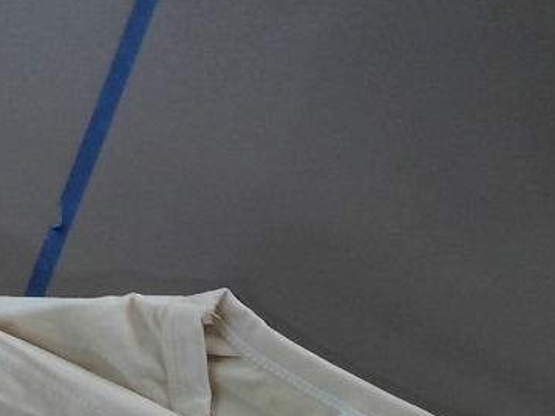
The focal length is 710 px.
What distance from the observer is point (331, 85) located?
29.1cm

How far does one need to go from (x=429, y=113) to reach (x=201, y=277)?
110 mm

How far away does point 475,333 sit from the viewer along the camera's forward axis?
273 mm

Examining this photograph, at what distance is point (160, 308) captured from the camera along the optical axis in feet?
0.92

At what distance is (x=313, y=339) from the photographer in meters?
0.29

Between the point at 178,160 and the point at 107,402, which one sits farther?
the point at 178,160

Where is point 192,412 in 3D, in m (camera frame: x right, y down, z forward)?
(-0.034, 0.082, 0.281)

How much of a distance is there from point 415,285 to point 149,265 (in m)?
0.11

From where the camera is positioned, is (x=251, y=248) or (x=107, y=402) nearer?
(x=107, y=402)

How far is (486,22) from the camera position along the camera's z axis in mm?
279

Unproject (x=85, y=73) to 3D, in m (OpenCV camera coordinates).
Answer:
(-0.085, -0.060, 0.315)

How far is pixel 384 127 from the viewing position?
11.25 inches

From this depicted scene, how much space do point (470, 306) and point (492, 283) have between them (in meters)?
0.01

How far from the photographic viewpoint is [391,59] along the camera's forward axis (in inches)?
11.28

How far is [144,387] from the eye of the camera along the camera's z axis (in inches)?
11.16

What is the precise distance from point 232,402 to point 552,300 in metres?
0.13

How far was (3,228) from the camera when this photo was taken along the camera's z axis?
12.65 inches

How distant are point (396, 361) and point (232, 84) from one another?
0.13m

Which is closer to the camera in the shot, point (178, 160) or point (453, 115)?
point (453, 115)

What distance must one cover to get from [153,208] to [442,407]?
14.1 centimetres

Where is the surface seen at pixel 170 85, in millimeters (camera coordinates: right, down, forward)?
(-45, -52, 306)
